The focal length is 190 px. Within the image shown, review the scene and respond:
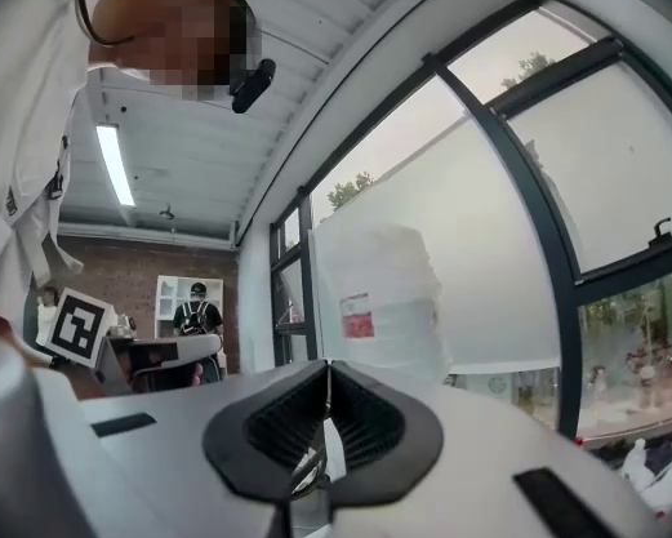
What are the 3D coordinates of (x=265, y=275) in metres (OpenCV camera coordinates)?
(-0.946, 0.086, 2.505)

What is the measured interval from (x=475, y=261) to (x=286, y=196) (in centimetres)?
205.4

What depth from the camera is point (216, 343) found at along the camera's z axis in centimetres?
20.6

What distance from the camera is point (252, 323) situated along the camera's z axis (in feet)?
7.692

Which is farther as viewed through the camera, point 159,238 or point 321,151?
point 159,238

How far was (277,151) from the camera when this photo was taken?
1681 millimetres

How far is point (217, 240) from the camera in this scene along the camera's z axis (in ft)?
9.305

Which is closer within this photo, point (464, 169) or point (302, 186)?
point (464, 169)

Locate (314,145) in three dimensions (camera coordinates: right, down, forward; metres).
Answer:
(-0.192, -1.102, 1.555)

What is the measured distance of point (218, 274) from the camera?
304.8 cm

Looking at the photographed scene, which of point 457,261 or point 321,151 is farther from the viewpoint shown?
point 321,151

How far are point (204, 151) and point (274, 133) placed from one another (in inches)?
30.54

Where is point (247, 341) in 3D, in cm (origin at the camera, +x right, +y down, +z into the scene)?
(-125.8, 102.7, 252.5)

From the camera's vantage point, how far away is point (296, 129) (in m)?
1.440

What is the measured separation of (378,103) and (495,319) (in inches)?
62.43

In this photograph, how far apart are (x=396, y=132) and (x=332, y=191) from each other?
2.492 feet

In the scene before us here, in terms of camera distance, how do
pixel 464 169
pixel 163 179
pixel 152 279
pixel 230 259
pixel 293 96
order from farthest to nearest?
pixel 230 259
pixel 152 279
pixel 163 179
pixel 293 96
pixel 464 169

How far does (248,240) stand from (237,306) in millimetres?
1159

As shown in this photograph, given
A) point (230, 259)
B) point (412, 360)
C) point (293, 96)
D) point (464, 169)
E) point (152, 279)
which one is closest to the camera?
point (412, 360)

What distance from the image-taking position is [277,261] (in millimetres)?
2479

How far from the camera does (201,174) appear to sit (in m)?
1.910

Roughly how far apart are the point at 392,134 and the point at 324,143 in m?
0.648

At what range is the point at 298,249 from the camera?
80.21 inches
